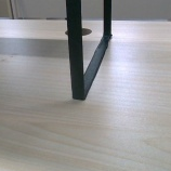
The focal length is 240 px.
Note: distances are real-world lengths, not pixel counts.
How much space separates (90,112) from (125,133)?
0.046 meters

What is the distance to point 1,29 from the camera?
553mm

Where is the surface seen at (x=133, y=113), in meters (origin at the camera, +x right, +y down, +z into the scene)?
(0.048, 0.028, 0.248)

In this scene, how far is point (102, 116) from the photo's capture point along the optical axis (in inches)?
9.59

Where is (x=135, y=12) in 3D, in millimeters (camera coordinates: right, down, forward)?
(308, -454, 1470)

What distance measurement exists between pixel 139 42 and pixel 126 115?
224mm

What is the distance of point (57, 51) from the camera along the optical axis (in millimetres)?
416

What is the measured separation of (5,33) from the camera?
0.522 meters

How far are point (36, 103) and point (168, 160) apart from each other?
14.7 centimetres

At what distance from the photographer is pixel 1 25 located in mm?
588

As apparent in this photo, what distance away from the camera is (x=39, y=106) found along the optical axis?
0.263 m

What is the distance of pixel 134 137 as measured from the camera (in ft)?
0.709

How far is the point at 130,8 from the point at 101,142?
1.385m

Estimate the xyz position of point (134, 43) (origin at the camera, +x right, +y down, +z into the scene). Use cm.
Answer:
(8.7, -7.5, 43.1)

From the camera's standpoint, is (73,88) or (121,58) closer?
(73,88)

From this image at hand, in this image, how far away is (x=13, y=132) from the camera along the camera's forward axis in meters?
0.222

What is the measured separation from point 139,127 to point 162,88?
0.275 ft

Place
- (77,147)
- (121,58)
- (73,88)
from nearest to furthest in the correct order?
(77,147) → (73,88) → (121,58)

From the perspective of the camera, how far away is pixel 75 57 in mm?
247

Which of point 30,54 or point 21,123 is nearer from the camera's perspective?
point 21,123

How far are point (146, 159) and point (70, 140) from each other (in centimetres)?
6.4

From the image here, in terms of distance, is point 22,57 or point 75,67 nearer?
point 75,67

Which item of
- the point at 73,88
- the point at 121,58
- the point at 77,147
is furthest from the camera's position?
the point at 121,58
